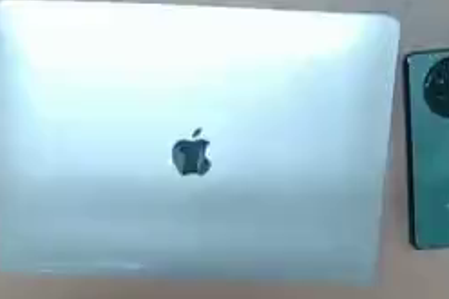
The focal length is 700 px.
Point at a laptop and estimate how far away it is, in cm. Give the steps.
Position in the image: (201, 144)
Edges: (189, 278), (196, 5)
Size in pixels = √((196 − 189)² + (278 − 5)²) = 273 px
True size ≈ 21.3 cm
Depth = focal length × true size / size in pixels = 700 × 21.3 / 273 = 54.6 cm
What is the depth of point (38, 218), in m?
0.557
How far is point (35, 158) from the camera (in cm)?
54.7
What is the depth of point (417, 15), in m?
0.533
